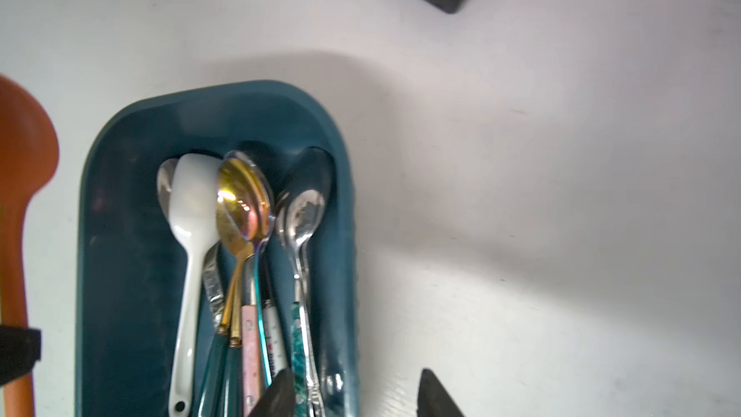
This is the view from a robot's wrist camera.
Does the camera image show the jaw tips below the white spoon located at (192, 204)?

yes

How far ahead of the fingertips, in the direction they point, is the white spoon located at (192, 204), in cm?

approximately 11.3 cm

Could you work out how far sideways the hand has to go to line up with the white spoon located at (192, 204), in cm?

left 10.5 cm

